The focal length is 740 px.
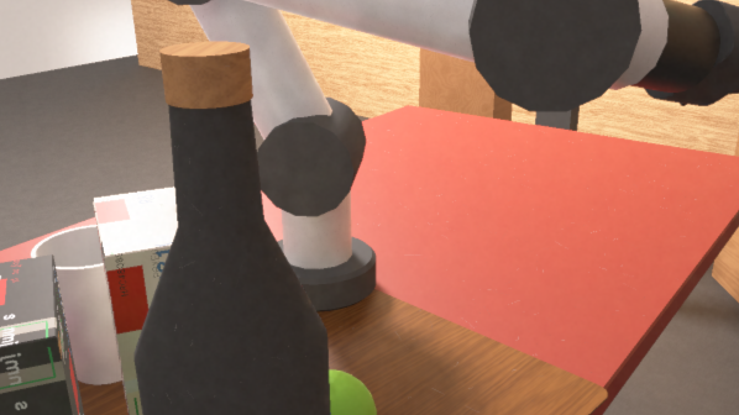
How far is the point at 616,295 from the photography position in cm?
72.0

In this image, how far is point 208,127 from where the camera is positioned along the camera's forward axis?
0.246m

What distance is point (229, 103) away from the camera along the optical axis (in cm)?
24.6

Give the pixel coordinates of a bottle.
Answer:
[230,332]

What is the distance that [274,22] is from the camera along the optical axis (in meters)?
0.636

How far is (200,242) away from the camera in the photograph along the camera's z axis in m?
0.260

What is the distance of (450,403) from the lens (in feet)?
1.833

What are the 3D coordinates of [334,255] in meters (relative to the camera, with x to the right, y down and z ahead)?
(-0.033, 0.045, 0.696)

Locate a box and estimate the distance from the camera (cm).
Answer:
[3,404], 34.2 cm

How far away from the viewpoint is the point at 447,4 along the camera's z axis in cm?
44.0

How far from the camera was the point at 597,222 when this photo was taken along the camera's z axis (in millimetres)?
890
